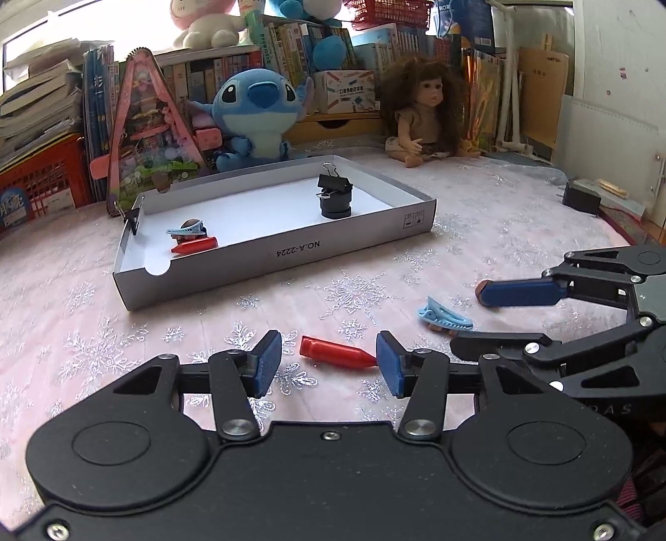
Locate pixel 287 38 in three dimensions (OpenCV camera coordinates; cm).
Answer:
(-9.4, -48.0, 53.4)

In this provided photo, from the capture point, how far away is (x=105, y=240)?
31.4 cm

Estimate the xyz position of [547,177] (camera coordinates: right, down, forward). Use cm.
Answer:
(43.7, -17.3, 50.1)

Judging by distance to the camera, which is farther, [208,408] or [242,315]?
[242,315]

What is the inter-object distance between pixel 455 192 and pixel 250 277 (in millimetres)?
328

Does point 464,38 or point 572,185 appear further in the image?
point 464,38

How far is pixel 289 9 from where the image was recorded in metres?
0.486

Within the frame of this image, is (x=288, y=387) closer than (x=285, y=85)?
Yes

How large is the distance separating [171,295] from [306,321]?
0.108 meters

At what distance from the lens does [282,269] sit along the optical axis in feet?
0.831

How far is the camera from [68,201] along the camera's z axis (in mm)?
407

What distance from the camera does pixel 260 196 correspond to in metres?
0.406

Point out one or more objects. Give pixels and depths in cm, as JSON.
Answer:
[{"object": "bench", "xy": [83, 316], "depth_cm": 19.6}, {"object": "blue clip", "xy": [185, 228], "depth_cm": 28.0}, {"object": "black round cap", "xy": [336, 206], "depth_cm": 33.3}]

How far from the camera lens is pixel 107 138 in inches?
16.45

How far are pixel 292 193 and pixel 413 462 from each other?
393mm

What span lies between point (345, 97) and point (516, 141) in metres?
0.516

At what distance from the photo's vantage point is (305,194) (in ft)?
1.338

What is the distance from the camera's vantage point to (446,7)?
23.68 inches
